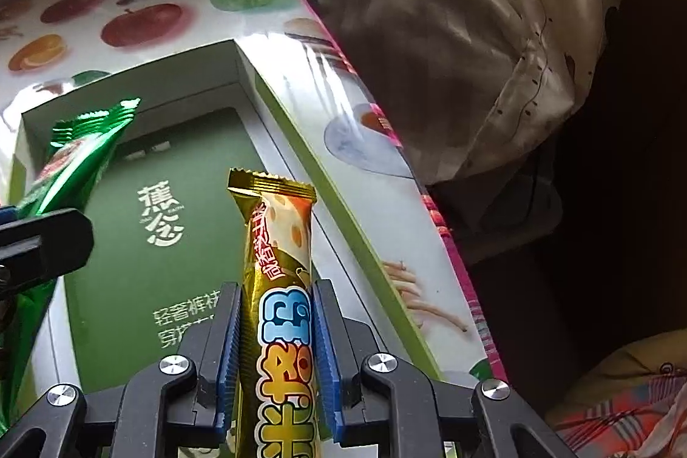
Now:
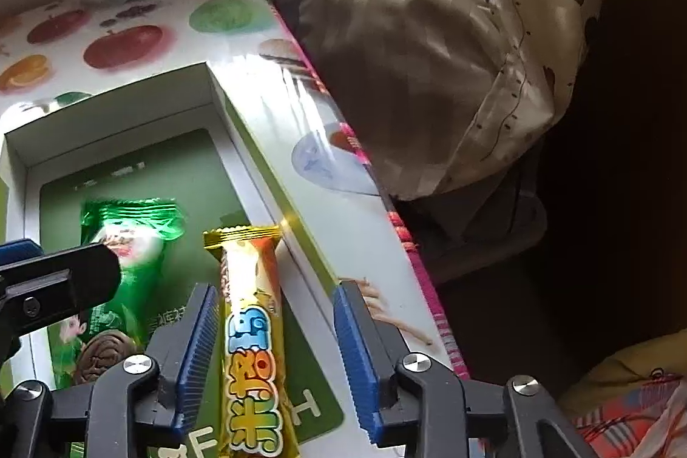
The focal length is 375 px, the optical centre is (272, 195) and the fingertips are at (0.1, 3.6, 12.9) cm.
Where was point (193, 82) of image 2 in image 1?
[218, 60]
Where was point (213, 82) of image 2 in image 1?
[241, 59]
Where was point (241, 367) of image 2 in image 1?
[280, 365]
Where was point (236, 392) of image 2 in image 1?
[271, 395]
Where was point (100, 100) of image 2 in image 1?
[119, 79]
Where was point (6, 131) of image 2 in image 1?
[23, 111]
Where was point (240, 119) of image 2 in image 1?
[273, 97]
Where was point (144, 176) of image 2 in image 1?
[169, 156]
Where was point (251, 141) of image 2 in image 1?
[285, 119]
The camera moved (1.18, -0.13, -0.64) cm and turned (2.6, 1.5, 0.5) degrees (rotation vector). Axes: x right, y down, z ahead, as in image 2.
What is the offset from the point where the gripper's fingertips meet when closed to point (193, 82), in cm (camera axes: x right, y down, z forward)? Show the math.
Same point in image 1: (218, 60)
Lens distortion: too large to triangulate
Depth by eye ~ 23.1 cm
Right of the camera ~ -5.1 cm
Down from the camera ~ -7.3 cm
Offset = (right, down, depth) - fingertips = (-5.1, -7.3, 23.1) - (0.1, 3.6, 12.9) = (-5.2, -10.9, 10.2) cm
Between the fingers? no
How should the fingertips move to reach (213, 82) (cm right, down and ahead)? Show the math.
Same point in image 1: (241, 59)
Lens distortion: small
Without the rotation = (241, 59) rotated by (-2.6, -1.5, -0.5) degrees = (231, 78)
Shift in x = 231 - 213 = 18 px
Pixels from centre = 231 - 272 = -41 px
Depth = (focal length * move right - pixels from centre * move ahead) / shift = (375 * 1.18 - (-41) * (-0.64)) / 18 = (442.5 - 26.24) / 18 = 416.26 / 18 = 23.1 cm
Right of the camera ~ -3.8 cm
Down from the camera ~ -7.3 cm
Offset = (right, down, depth) - fingertips = (-3.8, -7.3, 23.1) - (0.1, 3.6, 12.9) = (-3.9, -10.9, 10.2) cm
Between the fingers? no
